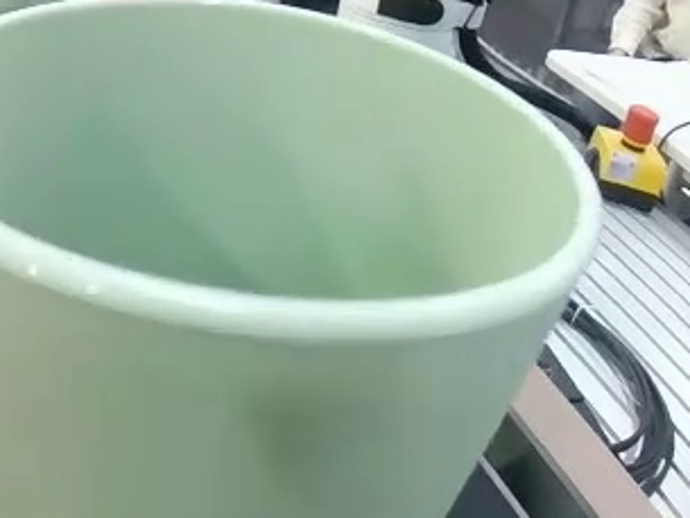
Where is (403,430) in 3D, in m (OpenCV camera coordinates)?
(0.006, 0.017, 0.079)

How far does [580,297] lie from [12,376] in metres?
0.658

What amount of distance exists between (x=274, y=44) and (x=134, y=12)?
0.88 inches

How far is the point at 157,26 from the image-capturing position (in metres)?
0.121

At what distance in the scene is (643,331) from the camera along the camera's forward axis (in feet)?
2.191

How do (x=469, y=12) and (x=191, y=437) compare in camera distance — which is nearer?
(x=191, y=437)

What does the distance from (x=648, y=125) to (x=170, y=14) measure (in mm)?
813

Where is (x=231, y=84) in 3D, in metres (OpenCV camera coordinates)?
(-0.017, -0.028, 0.129)

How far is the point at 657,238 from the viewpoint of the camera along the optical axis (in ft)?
2.714

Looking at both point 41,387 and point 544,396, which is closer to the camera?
point 41,387

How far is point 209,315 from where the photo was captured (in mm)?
66

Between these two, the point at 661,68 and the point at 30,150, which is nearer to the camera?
the point at 30,150

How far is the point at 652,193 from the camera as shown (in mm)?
860

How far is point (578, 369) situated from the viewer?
600 millimetres

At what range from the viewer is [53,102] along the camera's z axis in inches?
4.62

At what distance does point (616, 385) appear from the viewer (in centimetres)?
59.5

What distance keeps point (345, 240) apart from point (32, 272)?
75 millimetres

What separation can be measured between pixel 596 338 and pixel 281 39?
22.08 inches

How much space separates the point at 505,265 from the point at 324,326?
4.7 cm

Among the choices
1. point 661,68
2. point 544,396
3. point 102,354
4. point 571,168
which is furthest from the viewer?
point 661,68

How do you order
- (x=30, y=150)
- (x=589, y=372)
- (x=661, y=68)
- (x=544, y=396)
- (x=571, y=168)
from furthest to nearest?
1. (x=661, y=68)
2. (x=589, y=372)
3. (x=544, y=396)
4. (x=30, y=150)
5. (x=571, y=168)

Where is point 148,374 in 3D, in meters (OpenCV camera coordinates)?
(-0.017, 0.010, 0.069)

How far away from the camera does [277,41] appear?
0.126 m
